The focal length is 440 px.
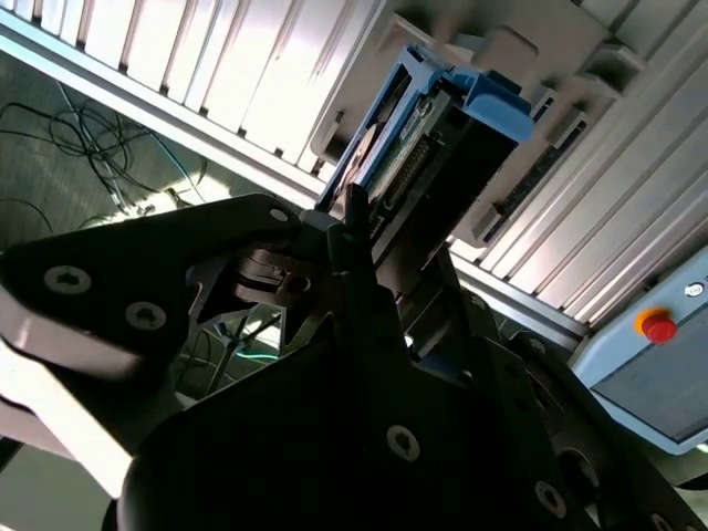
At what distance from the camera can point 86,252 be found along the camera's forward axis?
7.4 centimetres

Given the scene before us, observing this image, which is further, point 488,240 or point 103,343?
point 488,240

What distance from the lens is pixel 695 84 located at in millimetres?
380

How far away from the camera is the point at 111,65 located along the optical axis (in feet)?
1.31

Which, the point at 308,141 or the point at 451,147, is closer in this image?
the point at 451,147

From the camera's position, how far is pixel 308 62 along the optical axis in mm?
389

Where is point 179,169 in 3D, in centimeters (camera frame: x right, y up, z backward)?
(-52.5, 28.4, -132.3)

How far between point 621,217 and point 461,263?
166 mm

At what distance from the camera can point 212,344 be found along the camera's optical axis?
1.64 meters

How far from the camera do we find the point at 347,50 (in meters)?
0.38

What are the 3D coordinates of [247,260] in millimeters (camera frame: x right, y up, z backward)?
(-25, 1, -106)

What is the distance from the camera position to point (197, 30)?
15.00 inches

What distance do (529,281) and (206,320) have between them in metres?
0.45

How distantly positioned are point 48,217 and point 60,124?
1.083ft

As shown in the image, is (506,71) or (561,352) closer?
(506,71)

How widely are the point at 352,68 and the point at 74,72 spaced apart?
258 millimetres

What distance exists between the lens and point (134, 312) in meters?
0.07
